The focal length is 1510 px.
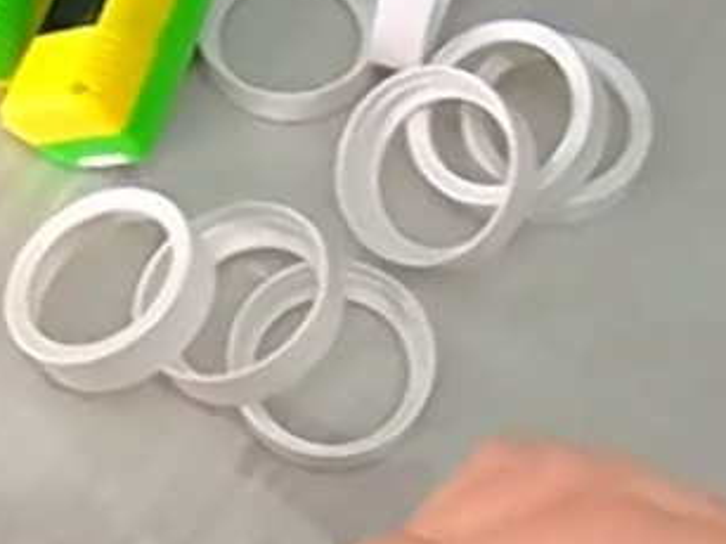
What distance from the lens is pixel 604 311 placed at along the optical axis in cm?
40.6

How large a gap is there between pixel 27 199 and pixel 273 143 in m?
0.07

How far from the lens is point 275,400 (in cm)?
39.3

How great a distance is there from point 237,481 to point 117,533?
0.03 metres

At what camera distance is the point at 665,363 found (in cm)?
40.2

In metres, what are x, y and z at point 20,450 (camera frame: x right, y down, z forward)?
(-0.087, 0.045, 0.385)

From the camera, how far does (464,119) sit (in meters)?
0.41

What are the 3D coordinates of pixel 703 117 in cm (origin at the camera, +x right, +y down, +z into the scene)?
(9.5, -4.3, 42.1)

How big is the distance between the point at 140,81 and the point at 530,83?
0.358 feet

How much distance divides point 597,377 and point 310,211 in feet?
0.30

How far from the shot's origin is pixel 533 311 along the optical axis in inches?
15.89

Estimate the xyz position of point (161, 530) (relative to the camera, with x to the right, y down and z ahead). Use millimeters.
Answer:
(-51, 65, 381)

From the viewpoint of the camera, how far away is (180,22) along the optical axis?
0.40 m

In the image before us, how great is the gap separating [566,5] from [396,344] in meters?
0.11

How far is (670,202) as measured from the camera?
414mm

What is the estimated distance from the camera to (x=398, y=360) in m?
0.40

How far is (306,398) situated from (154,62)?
0.10m

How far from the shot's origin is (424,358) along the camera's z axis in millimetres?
396
